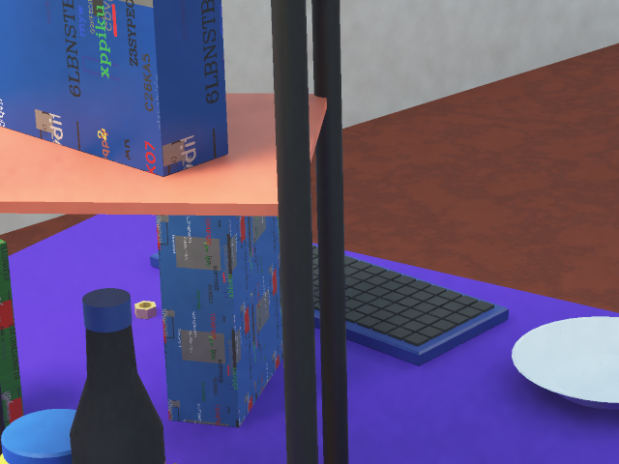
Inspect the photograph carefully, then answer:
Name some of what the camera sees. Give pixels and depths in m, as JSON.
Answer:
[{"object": "nut", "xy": [145, 309], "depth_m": 1.576}]

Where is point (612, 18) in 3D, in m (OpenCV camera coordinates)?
(1.045, -0.735, 5.720)

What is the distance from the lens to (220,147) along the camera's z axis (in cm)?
101.5

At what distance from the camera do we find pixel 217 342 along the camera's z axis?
4.421 ft

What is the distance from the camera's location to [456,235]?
13.569 feet

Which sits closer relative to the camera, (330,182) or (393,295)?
(330,182)

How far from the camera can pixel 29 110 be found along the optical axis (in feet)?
3.48

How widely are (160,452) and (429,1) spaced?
162.49 inches

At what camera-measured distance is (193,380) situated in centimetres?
136.6

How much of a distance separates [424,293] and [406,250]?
247.5 centimetres

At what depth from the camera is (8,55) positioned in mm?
1058

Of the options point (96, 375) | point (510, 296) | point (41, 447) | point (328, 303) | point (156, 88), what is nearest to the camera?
point (156, 88)

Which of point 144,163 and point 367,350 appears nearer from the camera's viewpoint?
point 144,163

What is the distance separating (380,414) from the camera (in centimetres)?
138.8

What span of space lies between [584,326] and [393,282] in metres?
0.20

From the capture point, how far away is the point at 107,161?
101.6 cm

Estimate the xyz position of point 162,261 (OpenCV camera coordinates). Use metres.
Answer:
(-0.118, 0.024, 1.333)

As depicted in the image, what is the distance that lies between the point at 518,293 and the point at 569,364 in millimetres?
169
